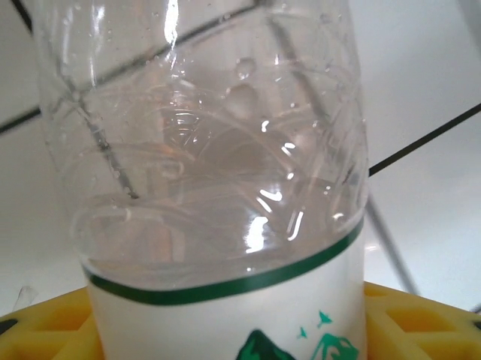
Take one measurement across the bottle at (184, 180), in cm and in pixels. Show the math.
Actual size ≈ 14.5 cm
Endpoints: (61, 180), (366, 180)
Apparent size = 366 - 61 = 305 px
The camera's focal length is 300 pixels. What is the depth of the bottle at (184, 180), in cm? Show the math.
Depth = focal length * actual size / apparent size = 300 * 14.5 / 305 = 14.3 cm
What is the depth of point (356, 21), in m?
0.147
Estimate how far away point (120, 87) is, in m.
0.131
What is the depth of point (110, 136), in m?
0.126
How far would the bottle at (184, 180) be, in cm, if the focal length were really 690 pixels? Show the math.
Depth = focal length * actual size / apparent size = 690 * 14.5 / 305 = 32.8 cm
